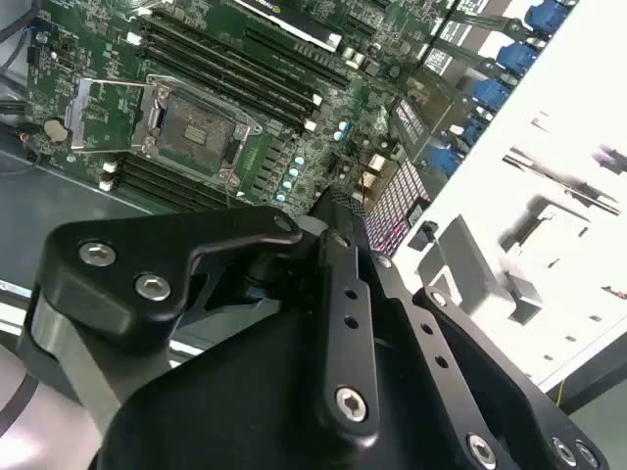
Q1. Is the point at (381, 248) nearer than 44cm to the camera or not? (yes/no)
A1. yes

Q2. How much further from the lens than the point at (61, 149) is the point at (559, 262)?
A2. approximately 5.8cm

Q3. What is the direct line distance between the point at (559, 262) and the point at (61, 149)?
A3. approximately 51.8cm

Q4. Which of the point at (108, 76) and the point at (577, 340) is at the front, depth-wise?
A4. the point at (108, 76)

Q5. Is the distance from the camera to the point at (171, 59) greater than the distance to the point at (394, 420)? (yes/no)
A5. yes

